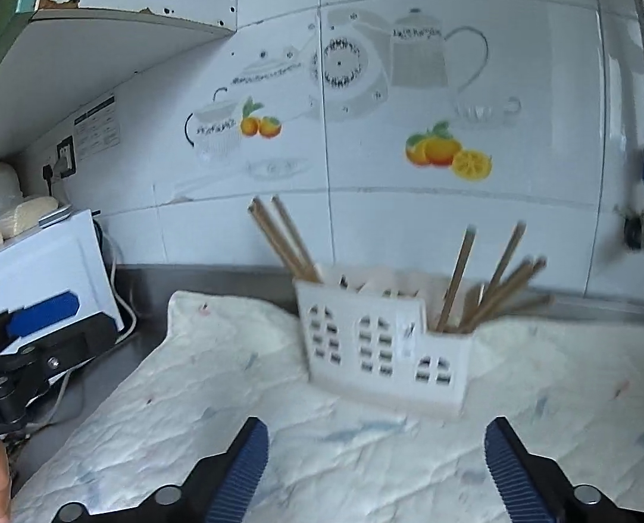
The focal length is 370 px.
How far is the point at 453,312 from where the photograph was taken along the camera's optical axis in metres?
0.37

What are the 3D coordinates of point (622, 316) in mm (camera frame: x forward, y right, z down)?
(326, 355, 49)

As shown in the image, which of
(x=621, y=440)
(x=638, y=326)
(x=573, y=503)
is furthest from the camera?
(x=638, y=326)

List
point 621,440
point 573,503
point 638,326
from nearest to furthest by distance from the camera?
point 573,503 → point 621,440 → point 638,326

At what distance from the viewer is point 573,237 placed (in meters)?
0.35

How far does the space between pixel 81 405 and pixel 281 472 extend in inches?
16.30

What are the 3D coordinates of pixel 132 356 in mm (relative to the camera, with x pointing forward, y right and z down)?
(584, -348, 154)

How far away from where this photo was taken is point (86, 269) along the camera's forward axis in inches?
21.88

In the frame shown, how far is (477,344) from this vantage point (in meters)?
0.41

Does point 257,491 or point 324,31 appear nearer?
point 257,491

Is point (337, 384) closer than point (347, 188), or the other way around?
point (337, 384)

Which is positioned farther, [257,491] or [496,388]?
[496,388]

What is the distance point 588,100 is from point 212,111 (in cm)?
48.0

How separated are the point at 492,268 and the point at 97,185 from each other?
2.413 ft

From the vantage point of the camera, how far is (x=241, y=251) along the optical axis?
1.814 ft

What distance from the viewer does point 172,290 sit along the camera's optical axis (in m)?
0.63

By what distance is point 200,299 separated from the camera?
0.57m

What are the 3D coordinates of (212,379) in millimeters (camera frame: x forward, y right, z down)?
(467, -153, 155)

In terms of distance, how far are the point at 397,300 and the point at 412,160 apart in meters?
0.18

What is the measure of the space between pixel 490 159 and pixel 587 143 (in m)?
0.12

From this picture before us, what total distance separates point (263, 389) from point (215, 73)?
0.44 m

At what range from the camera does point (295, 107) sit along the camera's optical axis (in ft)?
1.45

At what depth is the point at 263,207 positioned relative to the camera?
0.35 metres
